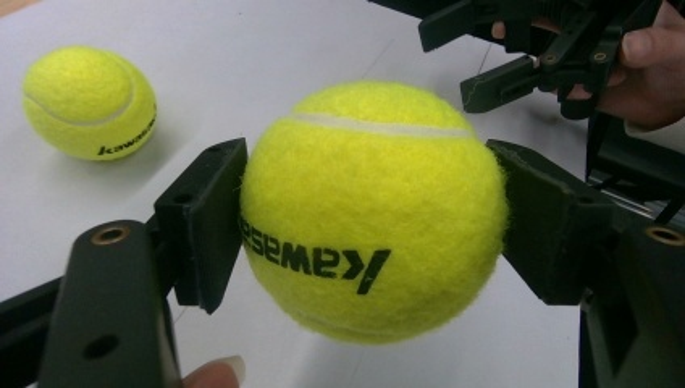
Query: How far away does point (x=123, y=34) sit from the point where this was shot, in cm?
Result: 30.9
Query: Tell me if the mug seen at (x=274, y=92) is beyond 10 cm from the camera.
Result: not in view
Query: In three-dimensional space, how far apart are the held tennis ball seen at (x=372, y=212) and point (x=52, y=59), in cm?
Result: 21.3
